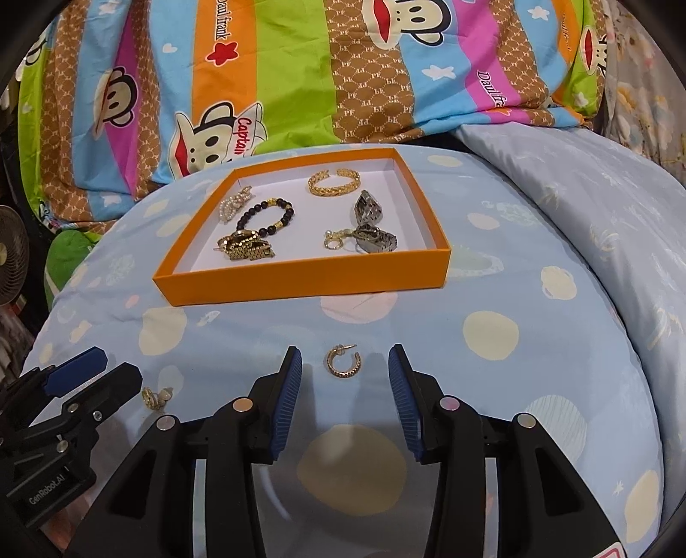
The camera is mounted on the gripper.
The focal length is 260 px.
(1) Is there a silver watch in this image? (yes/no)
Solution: yes
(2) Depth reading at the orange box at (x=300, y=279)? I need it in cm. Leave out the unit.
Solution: 16.2
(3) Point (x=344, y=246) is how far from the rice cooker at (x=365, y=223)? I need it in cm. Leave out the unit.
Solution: not in the image
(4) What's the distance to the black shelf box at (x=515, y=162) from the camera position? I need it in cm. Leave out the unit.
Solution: can't see any black shelf box
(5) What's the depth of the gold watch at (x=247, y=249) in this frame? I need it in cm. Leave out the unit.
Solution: 20.4
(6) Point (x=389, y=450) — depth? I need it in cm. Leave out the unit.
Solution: 10.4
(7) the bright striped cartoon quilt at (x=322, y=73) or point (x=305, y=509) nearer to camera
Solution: point (x=305, y=509)
